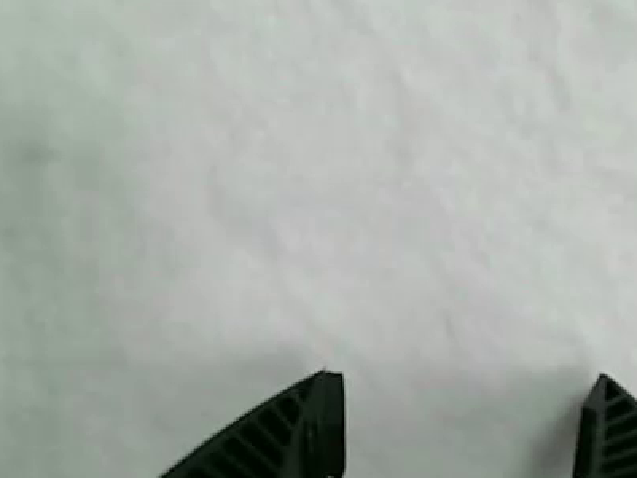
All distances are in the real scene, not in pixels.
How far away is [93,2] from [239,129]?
0.046m

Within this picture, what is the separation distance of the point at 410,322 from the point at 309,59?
59 millimetres

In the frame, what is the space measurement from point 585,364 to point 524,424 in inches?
0.65

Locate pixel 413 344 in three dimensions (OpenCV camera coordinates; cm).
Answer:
(1.9, 2.1, 14.2)

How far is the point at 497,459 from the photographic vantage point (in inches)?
5.29

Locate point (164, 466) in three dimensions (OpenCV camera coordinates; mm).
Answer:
(-32, 47, 149)

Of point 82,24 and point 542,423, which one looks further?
point 82,24

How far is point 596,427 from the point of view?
0.109 meters

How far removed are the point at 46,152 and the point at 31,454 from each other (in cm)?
6.6

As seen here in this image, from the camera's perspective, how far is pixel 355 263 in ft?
0.487

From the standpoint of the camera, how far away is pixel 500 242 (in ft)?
0.463

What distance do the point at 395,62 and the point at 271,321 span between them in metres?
0.059

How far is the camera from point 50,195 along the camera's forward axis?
6.47 inches

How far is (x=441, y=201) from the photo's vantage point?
5.73 inches

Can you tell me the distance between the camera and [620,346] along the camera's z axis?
131 mm

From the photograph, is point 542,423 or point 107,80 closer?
point 542,423

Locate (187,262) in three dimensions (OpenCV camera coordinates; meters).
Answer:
(-0.028, 0.005, 0.156)

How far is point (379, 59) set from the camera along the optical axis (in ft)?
0.495

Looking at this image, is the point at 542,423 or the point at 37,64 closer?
the point at 542,423

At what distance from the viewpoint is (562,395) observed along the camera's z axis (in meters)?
0.133

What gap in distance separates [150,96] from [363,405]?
83 millimetres
